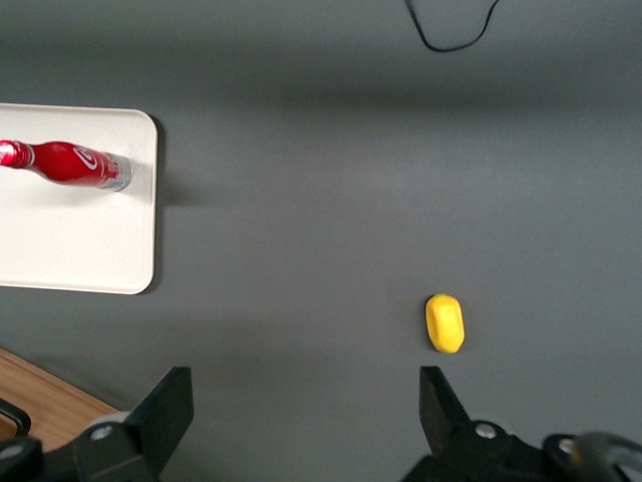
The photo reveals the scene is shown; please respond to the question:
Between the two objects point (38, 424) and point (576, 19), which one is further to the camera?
point (576, 19)

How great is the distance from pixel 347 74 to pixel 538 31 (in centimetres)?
27.3

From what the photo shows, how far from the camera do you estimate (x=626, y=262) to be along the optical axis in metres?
0.551

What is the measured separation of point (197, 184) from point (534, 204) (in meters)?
0.486

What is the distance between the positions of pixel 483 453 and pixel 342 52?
0.555 metres

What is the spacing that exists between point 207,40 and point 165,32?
62 millimetres

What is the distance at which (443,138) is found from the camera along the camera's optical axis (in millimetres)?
547

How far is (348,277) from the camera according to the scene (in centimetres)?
56.2

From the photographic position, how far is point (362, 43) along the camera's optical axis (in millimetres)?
542

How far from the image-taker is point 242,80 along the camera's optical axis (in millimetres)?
549

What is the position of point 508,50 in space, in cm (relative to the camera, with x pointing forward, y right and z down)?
(53.8, 25.6, -26.8)

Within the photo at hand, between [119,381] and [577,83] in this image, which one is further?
[119,381]

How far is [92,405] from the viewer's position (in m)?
0.566

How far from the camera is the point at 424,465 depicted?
75 mm

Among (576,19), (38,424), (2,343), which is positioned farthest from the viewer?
(2,343)

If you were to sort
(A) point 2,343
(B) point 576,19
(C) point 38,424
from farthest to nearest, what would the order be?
(A) point 2,343, (B) point 576,19, (C) point 38,424

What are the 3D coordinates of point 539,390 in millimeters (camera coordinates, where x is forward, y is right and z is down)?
(565, 315, 219)

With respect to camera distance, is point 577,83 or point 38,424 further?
point 577,83

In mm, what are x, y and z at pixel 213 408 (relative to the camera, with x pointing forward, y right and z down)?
(580, -170, 252)

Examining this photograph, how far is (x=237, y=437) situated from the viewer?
1.908 ft

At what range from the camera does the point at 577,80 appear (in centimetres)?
53.8

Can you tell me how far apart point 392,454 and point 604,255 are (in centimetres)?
42.5

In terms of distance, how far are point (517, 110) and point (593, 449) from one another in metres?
0.552
